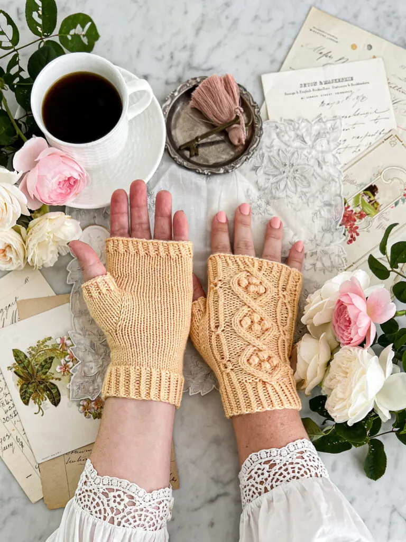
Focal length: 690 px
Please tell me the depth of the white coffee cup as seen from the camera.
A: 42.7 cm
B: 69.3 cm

B

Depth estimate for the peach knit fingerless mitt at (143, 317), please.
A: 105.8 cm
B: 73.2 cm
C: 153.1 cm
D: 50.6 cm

B

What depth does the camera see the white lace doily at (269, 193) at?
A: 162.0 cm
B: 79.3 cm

B

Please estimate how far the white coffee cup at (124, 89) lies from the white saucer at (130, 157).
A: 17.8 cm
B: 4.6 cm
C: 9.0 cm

C

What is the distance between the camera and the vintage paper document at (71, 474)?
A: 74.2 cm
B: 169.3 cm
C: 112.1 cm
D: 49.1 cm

A

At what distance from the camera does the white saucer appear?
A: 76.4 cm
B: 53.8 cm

A

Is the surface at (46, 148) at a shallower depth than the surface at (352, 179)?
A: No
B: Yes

B

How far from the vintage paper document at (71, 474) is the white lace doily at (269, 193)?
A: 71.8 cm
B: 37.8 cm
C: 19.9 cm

B

